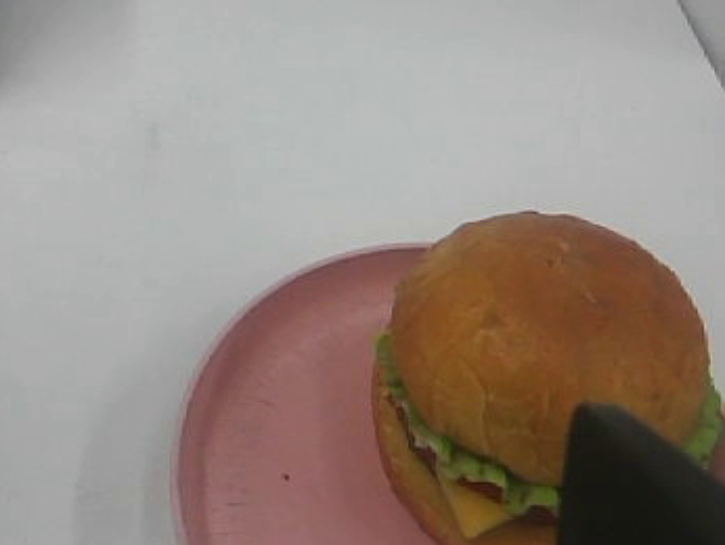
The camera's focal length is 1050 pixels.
What's the camera depth reading for the surface at (692, 219)?
a. 15.8 centimetres
b. 28.2 centimetres
c. 90.3 centimetres
d. 50.4 centimetres
d
Is the burger seen at (545, 359) nearer the camera than the pink plate seen at (279, 508), or is it the reverse?
a. the pink plate
b. the burger
b
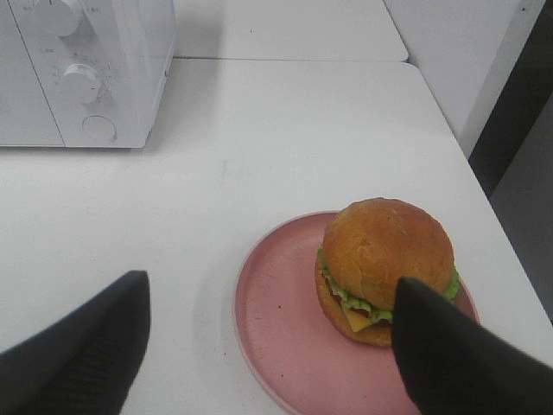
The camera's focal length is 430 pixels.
What's the camera depth reading for the burger seen at (385, 269)?
a. 31.3 centimetres
b. 18.2 centimetres
a
Is the pink plate seen at (277, 320) nearer the camera than the surface at (182, 156), or is it the reverse?
a. the pink plate seen at (277, 320)
b. the surface at (182, 156)
a
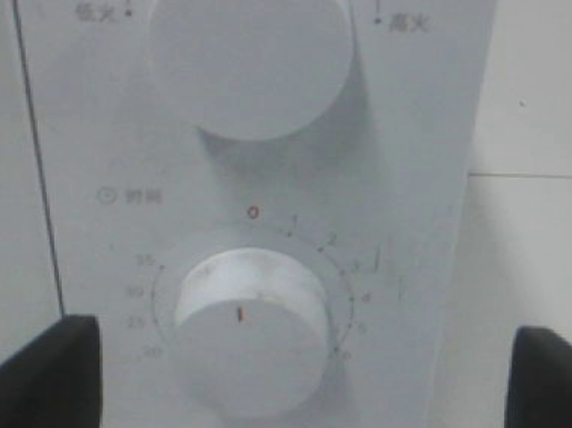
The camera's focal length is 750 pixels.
What's the camera depth reading for the surface at (350, 338)?
a. 10.1 centimetres
b. 29.9 centimetres
c. 17.3 centimetres
c
Is the surface at (396, 240) nearer the camera than the surface at (448, 372), or is it the reverse?
a. the surface at (396, 240)
b. the surface at (448, 372)
a
